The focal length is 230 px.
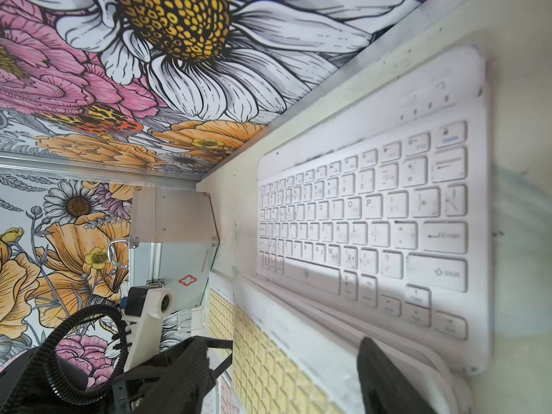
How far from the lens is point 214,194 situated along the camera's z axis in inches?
21.61

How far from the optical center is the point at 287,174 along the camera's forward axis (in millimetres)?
262

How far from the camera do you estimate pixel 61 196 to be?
62.5cm

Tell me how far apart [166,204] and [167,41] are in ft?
1.19

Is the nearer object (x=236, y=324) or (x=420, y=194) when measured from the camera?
(x=420, y=194)

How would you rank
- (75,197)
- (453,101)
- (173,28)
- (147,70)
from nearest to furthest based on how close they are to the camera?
(453,101) → (173,28) → (147,70) → (75,197)

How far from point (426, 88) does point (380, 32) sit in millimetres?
73

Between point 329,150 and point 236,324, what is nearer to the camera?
point 329,150

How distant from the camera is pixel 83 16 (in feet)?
0.59

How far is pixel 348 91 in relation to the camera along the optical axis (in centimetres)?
19.5

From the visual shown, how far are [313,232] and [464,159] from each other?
0.13 meters

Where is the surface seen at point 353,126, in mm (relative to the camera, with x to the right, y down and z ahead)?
(61, -58, 183)

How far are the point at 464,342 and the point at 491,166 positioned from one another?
82mm

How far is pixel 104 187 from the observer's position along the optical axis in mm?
670

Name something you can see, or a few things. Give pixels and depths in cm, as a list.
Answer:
- white keypad (369,222): 16.5 cm

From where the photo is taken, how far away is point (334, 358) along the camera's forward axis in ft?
0.47

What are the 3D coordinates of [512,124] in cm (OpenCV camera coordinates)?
(10.8, -3.5, 10.3)

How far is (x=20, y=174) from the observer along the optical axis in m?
0.59
